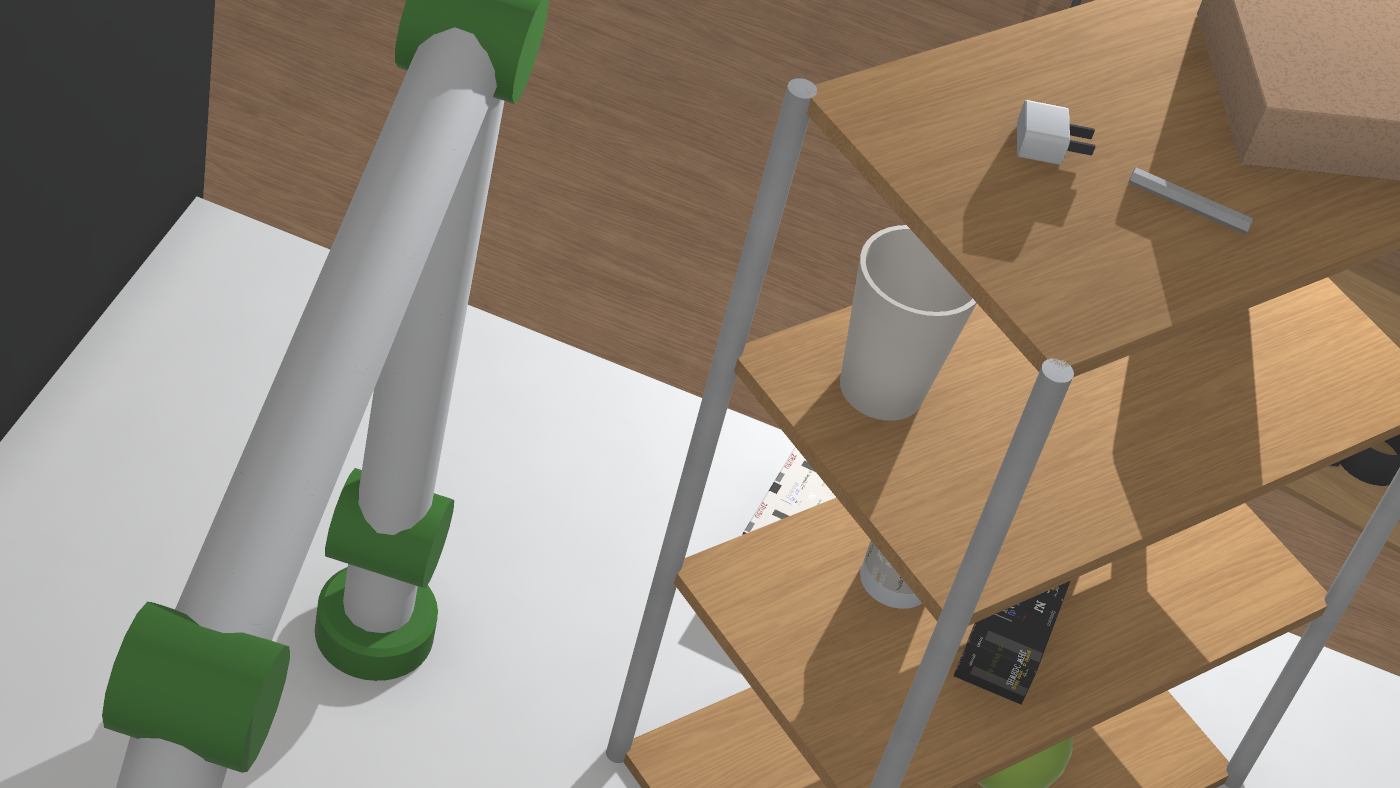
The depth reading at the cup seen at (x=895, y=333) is 139 centimetres.
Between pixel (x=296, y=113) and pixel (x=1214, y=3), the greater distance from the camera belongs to pixel (x=296, y=113).
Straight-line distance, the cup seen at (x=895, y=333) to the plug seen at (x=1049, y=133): 15 centimetres.
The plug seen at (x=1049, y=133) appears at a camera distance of 131 centimetres.
